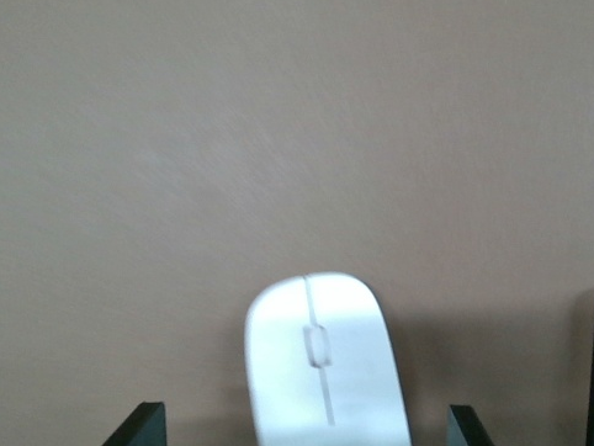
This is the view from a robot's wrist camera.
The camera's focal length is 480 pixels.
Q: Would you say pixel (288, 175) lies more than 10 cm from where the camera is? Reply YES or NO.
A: YES
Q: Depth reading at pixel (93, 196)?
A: 21 cm
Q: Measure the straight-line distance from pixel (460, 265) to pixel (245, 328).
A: 10 cm
